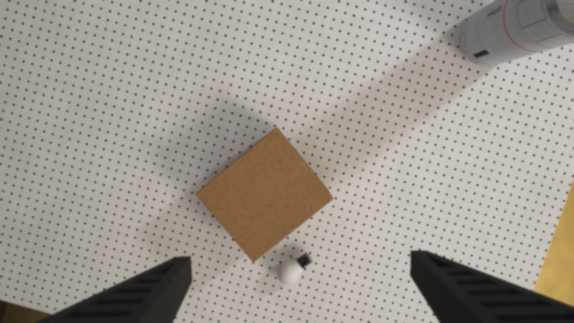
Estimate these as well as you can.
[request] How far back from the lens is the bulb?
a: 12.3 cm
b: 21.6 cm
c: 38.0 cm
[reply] c
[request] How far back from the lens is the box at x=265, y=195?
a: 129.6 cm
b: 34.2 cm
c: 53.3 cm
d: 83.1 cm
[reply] b
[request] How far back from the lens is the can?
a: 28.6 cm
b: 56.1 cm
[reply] a
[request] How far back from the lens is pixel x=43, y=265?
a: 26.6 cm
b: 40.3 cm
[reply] b
